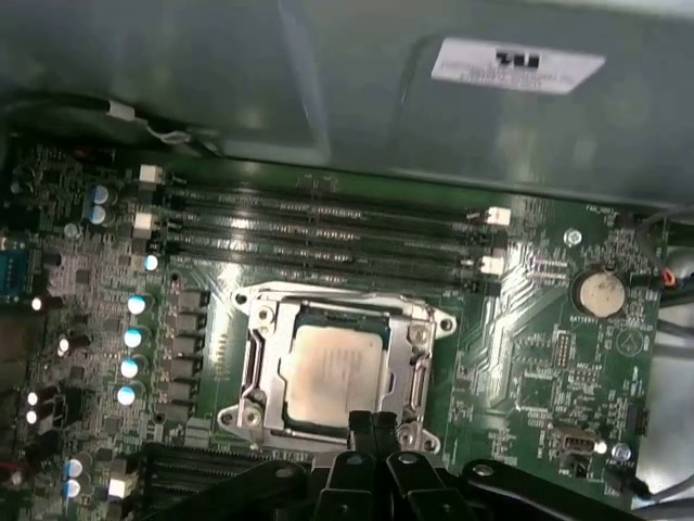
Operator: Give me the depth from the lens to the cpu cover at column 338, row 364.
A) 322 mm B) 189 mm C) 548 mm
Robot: B
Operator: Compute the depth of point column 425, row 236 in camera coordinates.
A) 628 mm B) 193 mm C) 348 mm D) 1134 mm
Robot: B
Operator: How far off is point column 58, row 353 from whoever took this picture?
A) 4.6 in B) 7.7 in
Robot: B
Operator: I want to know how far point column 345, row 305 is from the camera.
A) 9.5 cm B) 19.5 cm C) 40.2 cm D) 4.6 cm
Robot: B
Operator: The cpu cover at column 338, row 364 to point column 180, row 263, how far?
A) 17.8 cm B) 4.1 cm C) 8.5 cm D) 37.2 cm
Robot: C
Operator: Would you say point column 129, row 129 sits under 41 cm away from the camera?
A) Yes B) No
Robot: A
